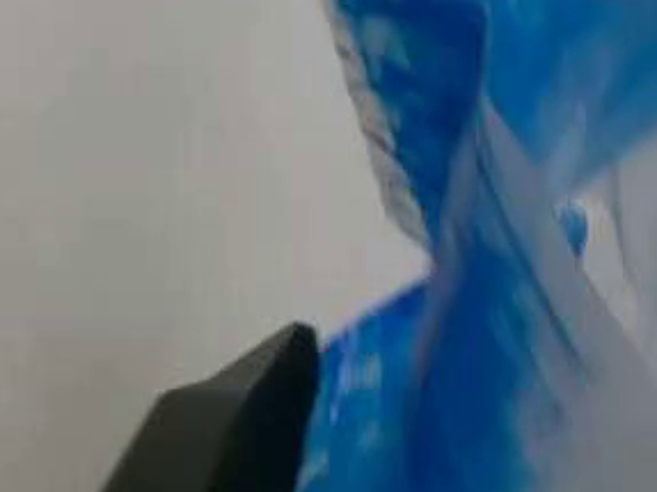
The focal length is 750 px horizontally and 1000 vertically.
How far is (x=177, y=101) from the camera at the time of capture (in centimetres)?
44.6

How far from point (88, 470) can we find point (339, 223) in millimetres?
190

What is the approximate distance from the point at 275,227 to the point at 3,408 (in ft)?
0.730

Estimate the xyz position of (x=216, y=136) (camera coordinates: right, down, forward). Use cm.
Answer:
(-5.7, -4.3, 42.2)

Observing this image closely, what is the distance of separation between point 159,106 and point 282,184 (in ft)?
0.340

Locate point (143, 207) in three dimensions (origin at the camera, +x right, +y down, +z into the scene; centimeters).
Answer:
(-10.1, -1.5, 44.8)

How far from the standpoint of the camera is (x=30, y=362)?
0.487 meters

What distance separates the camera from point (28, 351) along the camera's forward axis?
0.491 m

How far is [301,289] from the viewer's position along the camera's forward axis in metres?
0.368

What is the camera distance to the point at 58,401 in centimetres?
46.6

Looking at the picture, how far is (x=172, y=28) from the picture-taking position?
0.458 metres

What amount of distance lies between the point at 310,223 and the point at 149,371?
117mm

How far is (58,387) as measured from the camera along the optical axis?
0.468 meters

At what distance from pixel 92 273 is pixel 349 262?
0.605 feet

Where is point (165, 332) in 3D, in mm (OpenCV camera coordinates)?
(-85, 36, 421)

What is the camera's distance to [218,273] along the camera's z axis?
404 mm

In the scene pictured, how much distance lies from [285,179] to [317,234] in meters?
0.032

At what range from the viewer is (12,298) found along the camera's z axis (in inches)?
20.05
